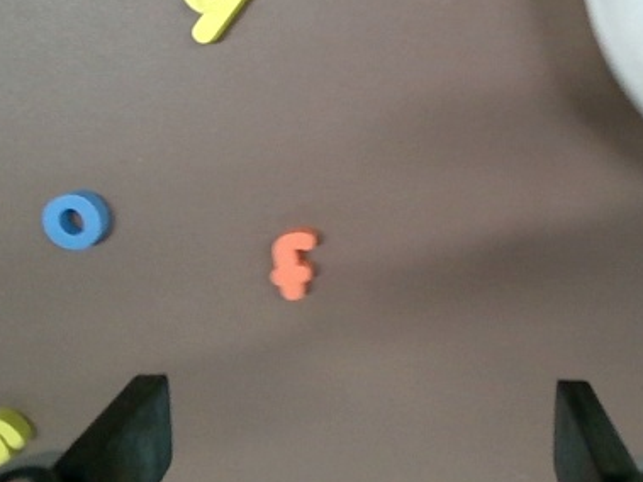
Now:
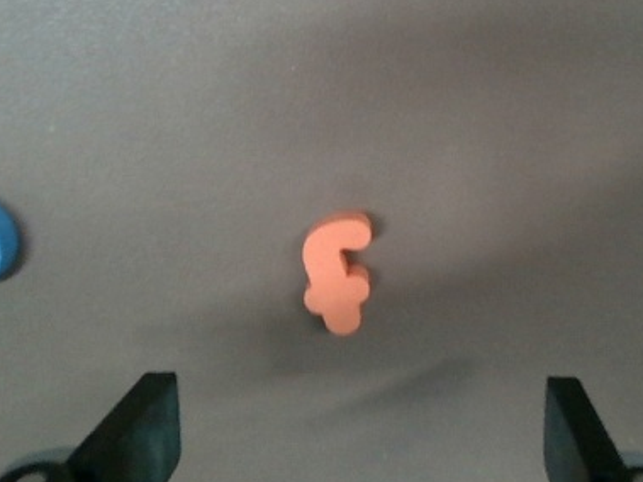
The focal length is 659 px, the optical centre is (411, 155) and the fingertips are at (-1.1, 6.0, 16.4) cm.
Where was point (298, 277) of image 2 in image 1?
[268, 262]
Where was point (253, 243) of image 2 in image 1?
[245, 239]
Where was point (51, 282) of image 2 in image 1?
[125, 249]
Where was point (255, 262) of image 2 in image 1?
[245, 250]
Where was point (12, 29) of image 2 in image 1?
[126, 102]
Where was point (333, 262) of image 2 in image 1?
[290, 256]
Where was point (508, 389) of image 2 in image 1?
[390, 351]
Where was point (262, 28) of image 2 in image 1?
[266, 118]
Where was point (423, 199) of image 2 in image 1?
[349, 226]
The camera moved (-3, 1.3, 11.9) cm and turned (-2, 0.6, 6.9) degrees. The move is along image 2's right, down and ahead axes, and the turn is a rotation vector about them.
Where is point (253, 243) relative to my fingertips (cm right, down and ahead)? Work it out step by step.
Same point in image 1: (245, 239)
Lens distortion: small
Without the rotation = (245, 239) rotated by (2, -0.6, -6.9) degrees = (248, 236)
Shift in y = 236 - 243 = -7 px, too small to triangulate
Depth by eye ≈ 17.0 cm
Right of the camera = (x - centre x) × depth / focal length = (253 - 411) × 17.0 / 659 = -4.1 cm
Down from the camera = (y - centre y) × depth / focal length = (243 - 155) × 17.0 / 659 = 2.3 cm
Offset = (right, down, depth) - fingertips = (-4.1, 2.3, 17.0) - (-1.1, 6.0, 16.4) = (-3.0, -3.7, 0.6) cm
Is that point where the fingertips would close? no
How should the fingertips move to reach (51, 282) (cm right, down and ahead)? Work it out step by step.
Same point in image 1: (125, 249)
Lens distortion: small
Without the rotation = (125, 249) rotated by (2, -0.6, -6.9) degrees = (130, 260)
Shift in x = 130 - 51 = 79 px
Pixels from centre = 130 - 411 = -281 px
Depth = (focal length × move right - pixels from centre × move ahead) / shift = (659 × (-3) - (-281) × 11.9) / 79 = (-1977 - (-3343.9)) / 79 = 1366.9 / 79 = 17.3 cm
Right of the camera = (x - centre x) × depth / focal length = (51 - 411) × 17.3 / 659 = -9.5 cm
Down from the camera = (y - centre y) × depth / focal length = (282 - 155) × 17.3 / 659 = 3.3 cm
Offset = (right, down, depth) - fingertips = (-9.5, 3.3, 17.3) - (-1.1, 6.0, 16.4) = (-8.4, -2.7, 0.9) cm
Is that point where the fingertips would close? no
